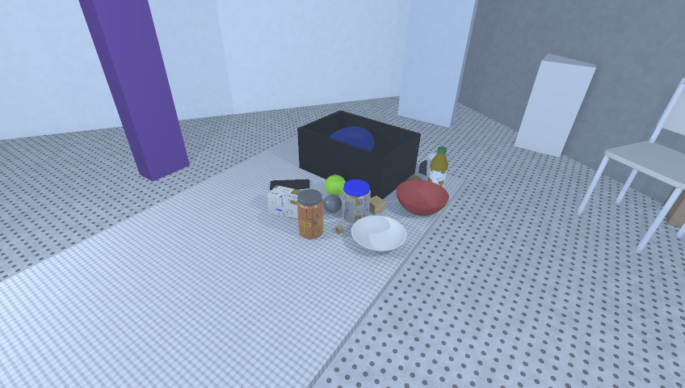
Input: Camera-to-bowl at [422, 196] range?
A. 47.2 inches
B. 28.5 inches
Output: A
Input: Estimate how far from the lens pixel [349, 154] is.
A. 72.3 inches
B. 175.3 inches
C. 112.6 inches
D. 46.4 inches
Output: D
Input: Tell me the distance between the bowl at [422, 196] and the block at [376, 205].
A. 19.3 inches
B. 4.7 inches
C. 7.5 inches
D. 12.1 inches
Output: C
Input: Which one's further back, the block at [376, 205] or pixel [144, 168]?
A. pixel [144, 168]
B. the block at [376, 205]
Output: A
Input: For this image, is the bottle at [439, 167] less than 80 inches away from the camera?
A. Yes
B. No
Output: A
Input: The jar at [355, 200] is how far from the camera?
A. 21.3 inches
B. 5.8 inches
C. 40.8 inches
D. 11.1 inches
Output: C
